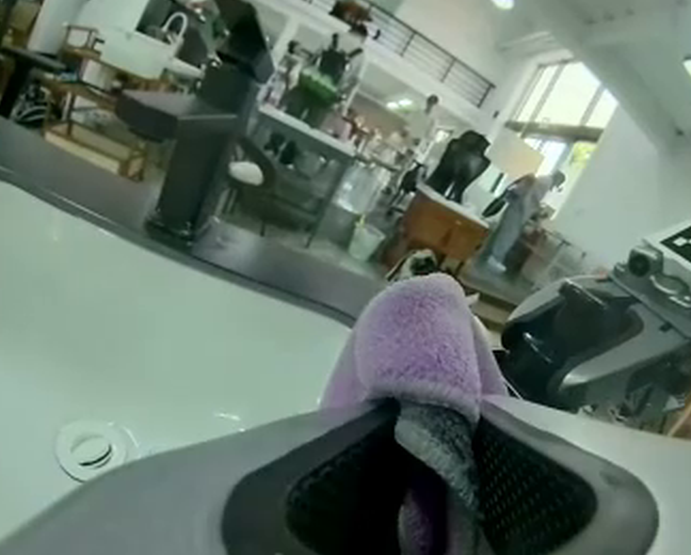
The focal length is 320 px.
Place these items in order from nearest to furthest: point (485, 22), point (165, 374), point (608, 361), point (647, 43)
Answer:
point (608, 361) < point (165, 374) < point (647, 43) < point (485, 22)

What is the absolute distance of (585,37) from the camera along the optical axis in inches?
74.30

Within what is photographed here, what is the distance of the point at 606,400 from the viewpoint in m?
0.146

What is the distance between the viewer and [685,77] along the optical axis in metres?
1.546

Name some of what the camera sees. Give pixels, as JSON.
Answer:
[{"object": "purple cloth", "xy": [416, 353]}]

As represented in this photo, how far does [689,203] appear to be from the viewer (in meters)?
2.266

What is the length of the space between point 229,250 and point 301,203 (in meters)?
2.316

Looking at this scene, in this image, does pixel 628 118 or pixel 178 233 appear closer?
pixel 178 233

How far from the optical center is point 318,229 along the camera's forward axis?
104.26 inches

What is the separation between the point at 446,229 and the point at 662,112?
3.075m

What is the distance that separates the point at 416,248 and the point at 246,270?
88.99 inches

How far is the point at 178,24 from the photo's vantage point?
200.7cm

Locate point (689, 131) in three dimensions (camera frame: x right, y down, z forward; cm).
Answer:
(388.7, -162.8, 215.0)

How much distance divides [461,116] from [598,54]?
176.11 inches

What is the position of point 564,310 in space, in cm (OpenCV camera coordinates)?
(15.6, 2.8, 20.1)

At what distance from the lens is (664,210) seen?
8.372 ft

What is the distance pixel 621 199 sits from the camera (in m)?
3.077

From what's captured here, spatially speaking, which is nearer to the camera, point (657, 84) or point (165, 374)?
point (165, 374)
